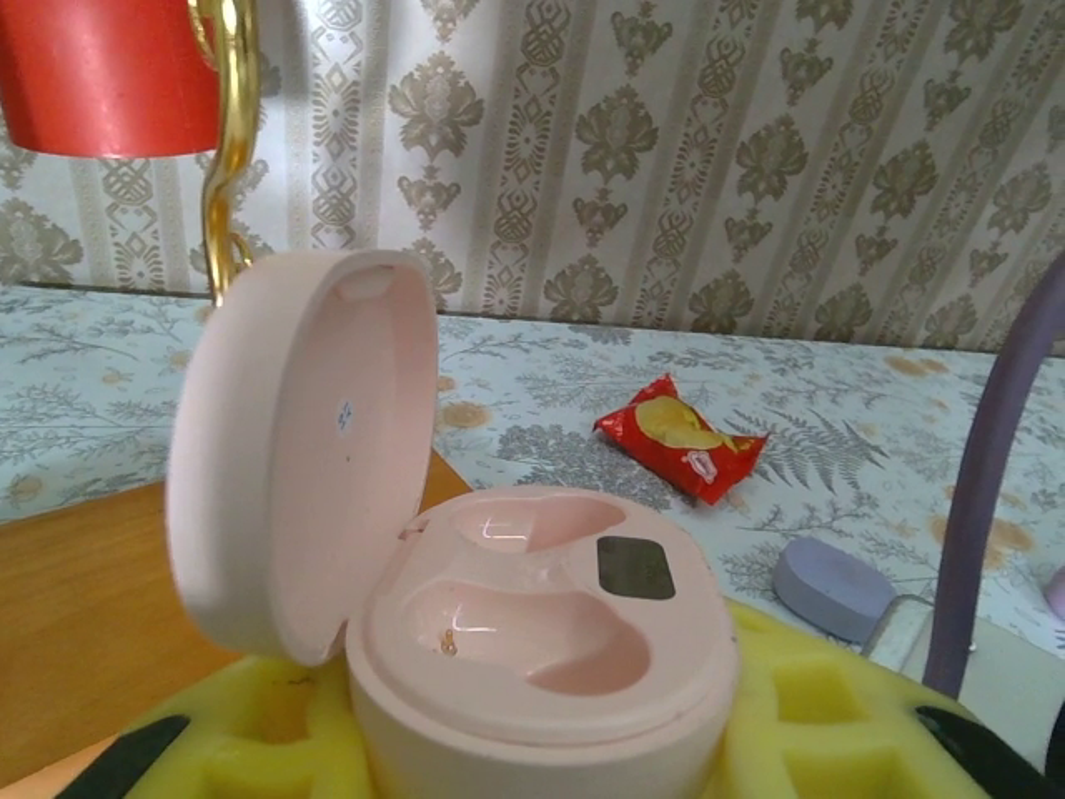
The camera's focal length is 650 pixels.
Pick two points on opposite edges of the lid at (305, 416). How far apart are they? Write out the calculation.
Real size ≈ 3.5 cm
Edge pixels: (264, 652), (335, 253)
Apparent size = sqrt((335 - 264)^2 + (652 - 253)^2) = 405 px
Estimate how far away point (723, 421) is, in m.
0.483
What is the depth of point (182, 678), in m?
0.232
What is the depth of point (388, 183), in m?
0.496
